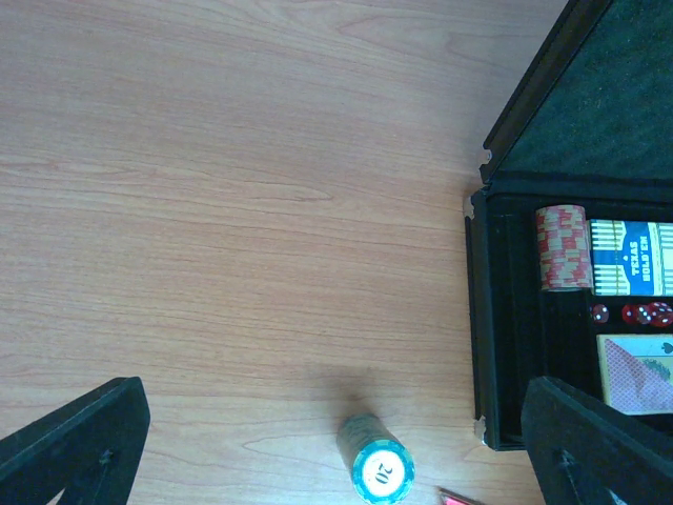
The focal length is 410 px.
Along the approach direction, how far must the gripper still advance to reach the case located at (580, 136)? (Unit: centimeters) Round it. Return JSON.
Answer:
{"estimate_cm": 24}
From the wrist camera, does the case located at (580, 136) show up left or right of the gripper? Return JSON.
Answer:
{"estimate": "right"}
